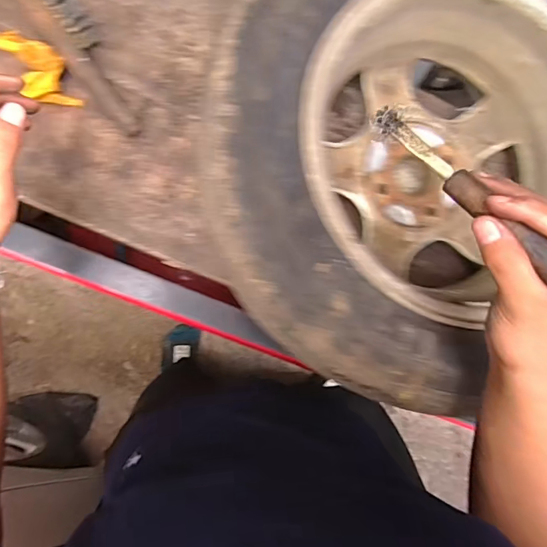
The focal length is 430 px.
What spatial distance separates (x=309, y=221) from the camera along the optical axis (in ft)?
1.247

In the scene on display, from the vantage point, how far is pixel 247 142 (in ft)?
1.197

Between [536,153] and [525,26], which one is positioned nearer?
[525,26]

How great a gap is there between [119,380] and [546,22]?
1270mm

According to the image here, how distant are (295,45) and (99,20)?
260 mm

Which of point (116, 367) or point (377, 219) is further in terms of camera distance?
point (116, 367)

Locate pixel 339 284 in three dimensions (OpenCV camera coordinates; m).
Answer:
(0.054, 0.009, 0.373)

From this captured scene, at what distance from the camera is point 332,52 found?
1.315ft

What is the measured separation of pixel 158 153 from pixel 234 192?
0.600 ft

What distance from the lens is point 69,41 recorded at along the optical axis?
0.464 meters

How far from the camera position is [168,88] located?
1.676 ft

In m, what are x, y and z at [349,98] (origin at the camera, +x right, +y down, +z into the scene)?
(0.094, -0.222, 0.552)

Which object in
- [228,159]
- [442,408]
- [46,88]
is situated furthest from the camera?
[46,88]

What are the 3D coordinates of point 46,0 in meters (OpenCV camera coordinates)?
(-0.247, -0.294, 0.451)

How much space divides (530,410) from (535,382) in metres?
0.027

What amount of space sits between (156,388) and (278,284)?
438 mm

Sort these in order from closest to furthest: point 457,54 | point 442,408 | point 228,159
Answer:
point 228,159 → point 442,408 → point 457,54

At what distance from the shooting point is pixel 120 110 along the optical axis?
47.4cm

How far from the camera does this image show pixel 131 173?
492 millimetres

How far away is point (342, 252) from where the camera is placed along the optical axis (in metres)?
0.387

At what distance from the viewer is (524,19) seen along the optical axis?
18.47 inches

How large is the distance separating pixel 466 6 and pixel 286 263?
35.0 cm
